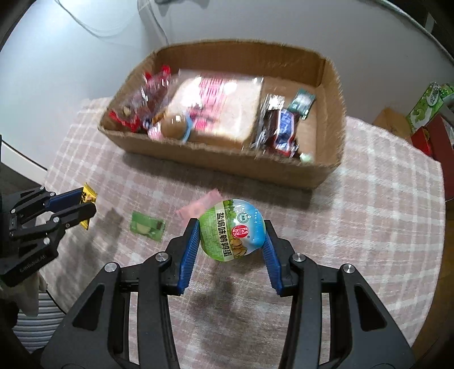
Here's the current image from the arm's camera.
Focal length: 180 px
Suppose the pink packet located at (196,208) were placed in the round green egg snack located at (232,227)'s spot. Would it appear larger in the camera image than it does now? yes
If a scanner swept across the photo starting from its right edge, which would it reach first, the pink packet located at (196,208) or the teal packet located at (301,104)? the teal packet
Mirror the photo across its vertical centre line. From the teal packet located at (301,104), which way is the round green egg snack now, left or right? right
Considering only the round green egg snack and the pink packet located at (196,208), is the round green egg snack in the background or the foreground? the foreground
